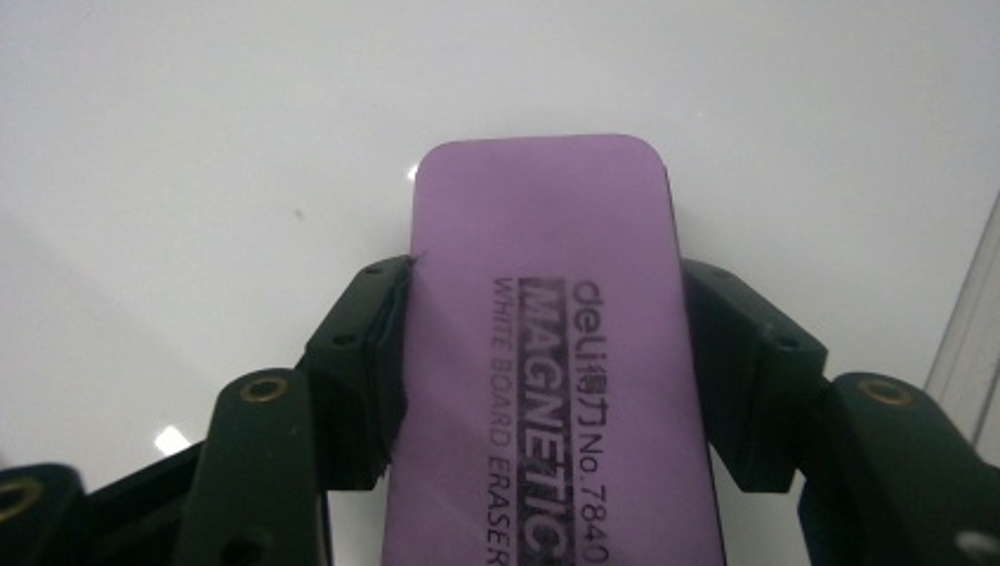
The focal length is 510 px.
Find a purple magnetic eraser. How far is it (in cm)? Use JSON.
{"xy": [550, 475], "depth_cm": 7.7}
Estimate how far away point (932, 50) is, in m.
0.14
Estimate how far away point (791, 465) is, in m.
0.07
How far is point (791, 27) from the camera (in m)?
0.15
